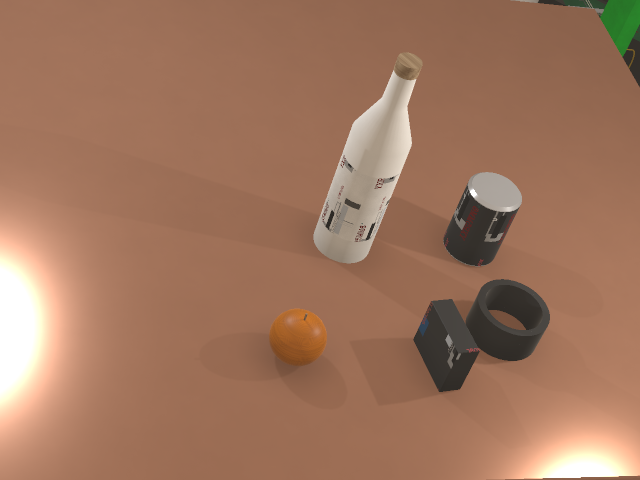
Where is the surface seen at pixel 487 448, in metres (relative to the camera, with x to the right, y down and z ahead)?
(0.195, 0.243, 1.532)

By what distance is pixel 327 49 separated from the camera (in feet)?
6.638

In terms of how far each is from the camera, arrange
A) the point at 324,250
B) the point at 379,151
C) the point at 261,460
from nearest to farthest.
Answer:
the point at 261,460, the point at 379,151, the point at 324,250

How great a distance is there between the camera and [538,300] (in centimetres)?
166.5

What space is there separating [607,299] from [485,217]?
22.4cm

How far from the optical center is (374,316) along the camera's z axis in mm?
1638

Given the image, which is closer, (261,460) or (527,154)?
(261,460)

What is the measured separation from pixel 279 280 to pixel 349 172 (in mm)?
163

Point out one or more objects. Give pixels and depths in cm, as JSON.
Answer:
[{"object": "can", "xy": [482, 219], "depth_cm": 169.2}, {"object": "box", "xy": [446, 345], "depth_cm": 155.1}]

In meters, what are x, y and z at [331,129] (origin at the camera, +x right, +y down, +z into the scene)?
(0.016, -0.158, 1.884)

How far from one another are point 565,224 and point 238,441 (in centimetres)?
65.5

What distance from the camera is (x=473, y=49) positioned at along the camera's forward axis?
2129 mm

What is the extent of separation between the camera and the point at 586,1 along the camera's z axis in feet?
12.292

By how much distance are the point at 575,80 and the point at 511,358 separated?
0.670 meters

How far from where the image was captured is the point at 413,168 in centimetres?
186.9

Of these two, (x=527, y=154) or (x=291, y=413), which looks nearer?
(x=291, y=413)

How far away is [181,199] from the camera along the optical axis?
66.88 inches

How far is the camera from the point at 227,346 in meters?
1.540
